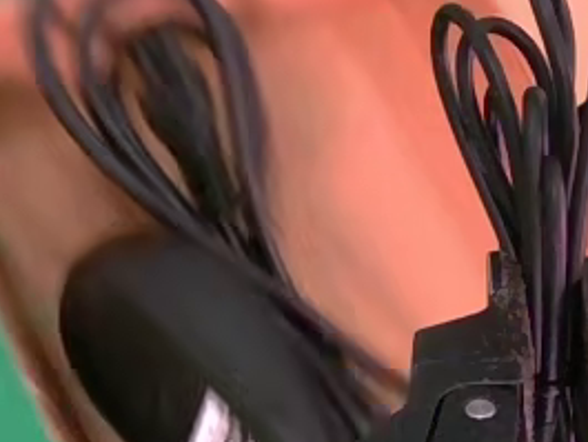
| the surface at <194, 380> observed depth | 26.9 centimeters |
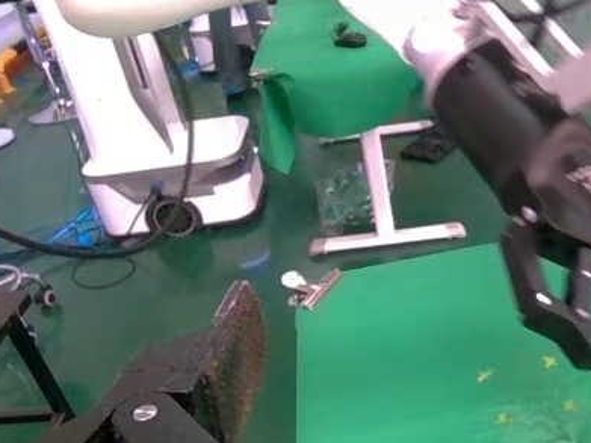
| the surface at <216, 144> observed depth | 255.2 centimeters |
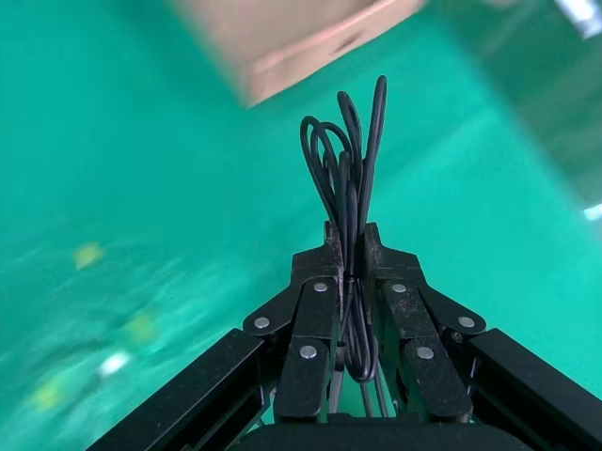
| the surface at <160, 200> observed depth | 29.5 centimeters |
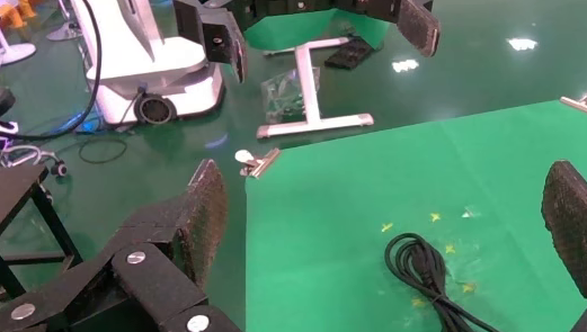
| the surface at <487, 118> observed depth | 82.2 centimeters |
